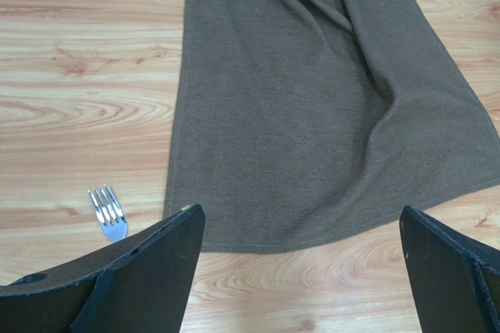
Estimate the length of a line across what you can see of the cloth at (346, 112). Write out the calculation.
Actual size: about 43.2 cm
Endpoints: (175, 112), (486, 112)
Size in pixels = 486 - 175 = 311 px
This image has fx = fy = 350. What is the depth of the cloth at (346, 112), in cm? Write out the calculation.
Distance from the camera = focal length * actual size / size in pixels = 350 * 43.2 / 311 = 48.6 cm
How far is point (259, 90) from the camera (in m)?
0.45
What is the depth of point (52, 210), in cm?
35.4
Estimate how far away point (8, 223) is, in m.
0.34
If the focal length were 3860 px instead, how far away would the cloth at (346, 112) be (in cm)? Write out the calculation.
Distance from the camera = focal length * actual size / size in pixels = 3860 * 43.2 / 311 = 536.2 cm
